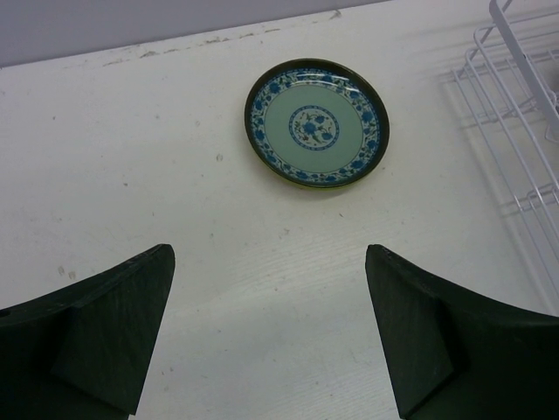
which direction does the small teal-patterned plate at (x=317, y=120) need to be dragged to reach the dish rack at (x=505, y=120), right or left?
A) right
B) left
A) right
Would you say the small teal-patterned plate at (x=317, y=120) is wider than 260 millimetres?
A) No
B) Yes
A) No
